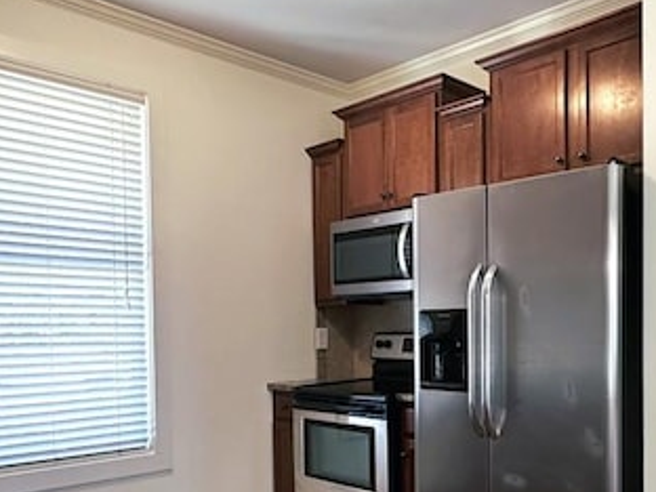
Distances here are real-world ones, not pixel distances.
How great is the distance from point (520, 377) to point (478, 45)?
7.20 ft

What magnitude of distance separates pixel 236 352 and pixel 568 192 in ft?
7.48

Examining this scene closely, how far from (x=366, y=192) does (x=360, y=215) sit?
141 mm

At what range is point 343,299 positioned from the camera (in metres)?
3.96

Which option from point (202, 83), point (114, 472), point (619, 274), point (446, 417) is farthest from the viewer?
point (202, 83)

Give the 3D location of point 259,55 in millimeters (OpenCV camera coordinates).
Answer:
(-354, -1070, 4170)

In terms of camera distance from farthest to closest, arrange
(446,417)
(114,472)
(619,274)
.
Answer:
(114,472), (446,417), (619,274)

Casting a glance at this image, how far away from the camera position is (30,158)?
11.2 ft

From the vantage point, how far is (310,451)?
359 centimetres

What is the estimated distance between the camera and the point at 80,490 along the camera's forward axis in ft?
10.8

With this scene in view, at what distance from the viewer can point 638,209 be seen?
2.21 meters

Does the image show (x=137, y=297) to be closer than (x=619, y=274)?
No

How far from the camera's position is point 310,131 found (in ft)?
14.5

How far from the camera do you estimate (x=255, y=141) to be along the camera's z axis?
414 cm

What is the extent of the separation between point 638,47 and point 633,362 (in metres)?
1.37

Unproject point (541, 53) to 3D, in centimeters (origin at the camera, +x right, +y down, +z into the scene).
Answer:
(98, -87, 304)

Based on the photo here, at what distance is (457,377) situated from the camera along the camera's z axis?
2.56 meters

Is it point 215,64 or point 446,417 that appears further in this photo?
point 215,64

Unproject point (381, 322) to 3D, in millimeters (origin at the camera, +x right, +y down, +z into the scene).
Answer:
(352, 496, 4219)

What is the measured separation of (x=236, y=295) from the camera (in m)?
3.93

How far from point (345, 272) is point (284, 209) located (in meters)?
0.63

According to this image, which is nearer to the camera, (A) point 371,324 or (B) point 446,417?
(B) point 446,417

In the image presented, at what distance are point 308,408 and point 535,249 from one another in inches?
70.3
